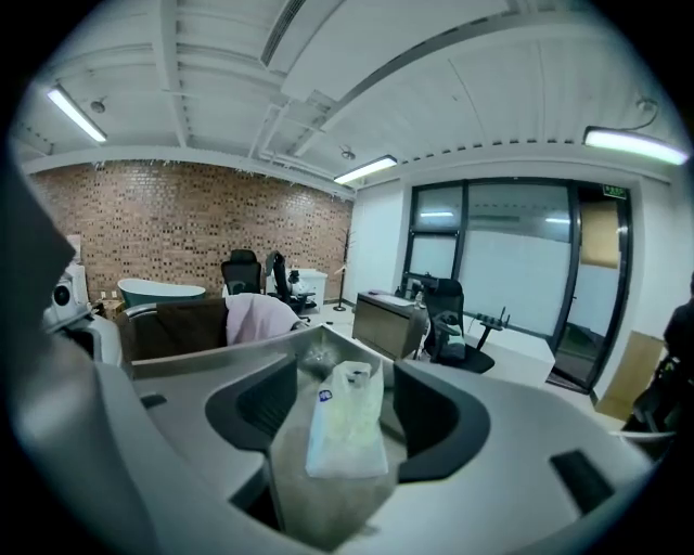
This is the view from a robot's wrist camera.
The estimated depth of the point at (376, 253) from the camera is 3.24 m.
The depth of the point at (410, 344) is 1.65 m.
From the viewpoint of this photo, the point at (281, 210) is 2.88 m away.
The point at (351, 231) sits 3.82 m from the camera.
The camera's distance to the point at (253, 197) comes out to 2.52 m.
